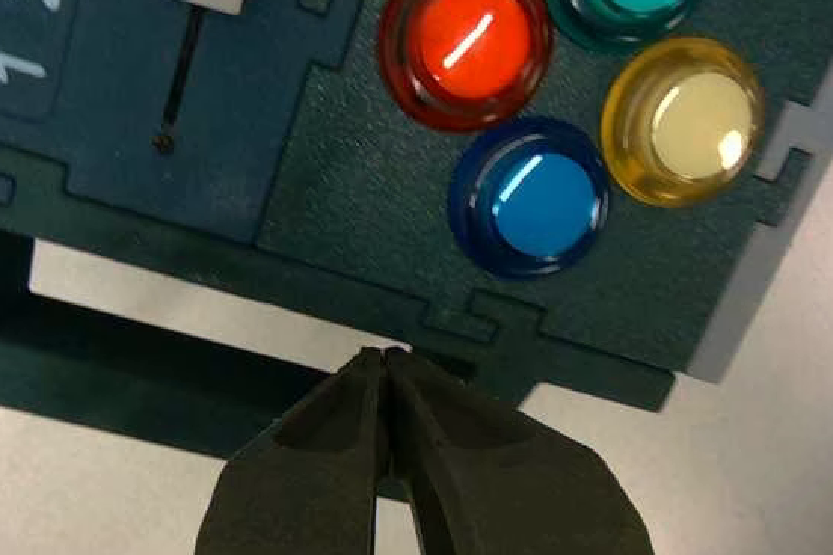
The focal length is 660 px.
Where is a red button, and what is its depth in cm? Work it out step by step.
Location: (464, 29)
Opposite edges: (378, 40), (551, 40)
Size in the image = 551 - 378 = 173 px
Real size ≈ 3.0 cm
Depth = focal length · real size / size in the image = 660 · 3.0 / 173 = 11.4 cm
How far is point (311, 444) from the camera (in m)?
0.089
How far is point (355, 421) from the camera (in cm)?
9.7
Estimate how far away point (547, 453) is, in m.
0.084
